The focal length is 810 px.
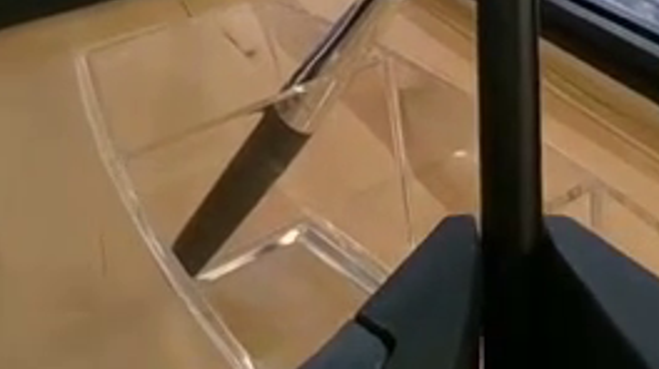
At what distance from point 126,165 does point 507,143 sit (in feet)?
0.786

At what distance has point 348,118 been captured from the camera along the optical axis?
1.049 feet

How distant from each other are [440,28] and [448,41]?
13 mm

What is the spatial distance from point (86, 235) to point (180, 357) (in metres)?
0.072

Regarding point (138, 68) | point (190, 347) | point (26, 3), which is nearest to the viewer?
point (190, 347)

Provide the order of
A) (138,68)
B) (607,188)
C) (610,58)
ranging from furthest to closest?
(138,68) → (610,58) → (607,188)

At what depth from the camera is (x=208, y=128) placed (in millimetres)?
324

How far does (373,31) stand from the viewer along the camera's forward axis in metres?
0.179

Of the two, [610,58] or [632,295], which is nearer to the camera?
[632,295]

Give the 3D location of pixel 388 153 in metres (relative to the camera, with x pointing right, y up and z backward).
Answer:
(0.022, 0.012, -0.294)

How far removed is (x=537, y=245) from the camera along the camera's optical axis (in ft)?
0.315

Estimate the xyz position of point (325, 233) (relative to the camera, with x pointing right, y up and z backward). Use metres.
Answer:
(0.000, -0.015, -0.264)

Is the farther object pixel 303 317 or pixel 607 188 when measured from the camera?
pixel 607 188

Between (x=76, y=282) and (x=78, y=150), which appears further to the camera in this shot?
(x=78, y=150)

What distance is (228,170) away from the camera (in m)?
0.221

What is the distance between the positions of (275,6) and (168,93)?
0.295ft

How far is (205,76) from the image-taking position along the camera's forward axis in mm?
366

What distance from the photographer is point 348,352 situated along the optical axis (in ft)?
0.227

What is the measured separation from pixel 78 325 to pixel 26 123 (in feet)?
0.443

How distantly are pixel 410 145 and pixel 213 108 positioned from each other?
90 millimetres

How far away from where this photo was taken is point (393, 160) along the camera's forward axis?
0.291 m

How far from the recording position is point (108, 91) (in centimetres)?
36.8

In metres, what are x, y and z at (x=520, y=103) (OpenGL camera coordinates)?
(0.023, 0.010, -0.095)
